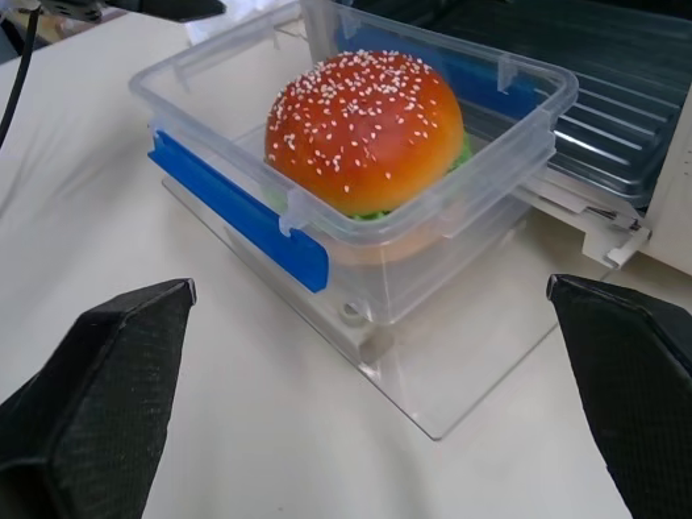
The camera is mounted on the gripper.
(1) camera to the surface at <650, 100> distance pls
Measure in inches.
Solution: 11.8 inches
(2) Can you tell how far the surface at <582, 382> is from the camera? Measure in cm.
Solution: 9.0 centimetres
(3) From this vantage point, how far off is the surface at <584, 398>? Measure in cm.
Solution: 8.9 centimetres
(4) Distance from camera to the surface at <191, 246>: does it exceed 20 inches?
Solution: No
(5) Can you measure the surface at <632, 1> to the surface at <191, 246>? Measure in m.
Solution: 0.360 metres
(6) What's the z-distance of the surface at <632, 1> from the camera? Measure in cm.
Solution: 37.5 centimetres
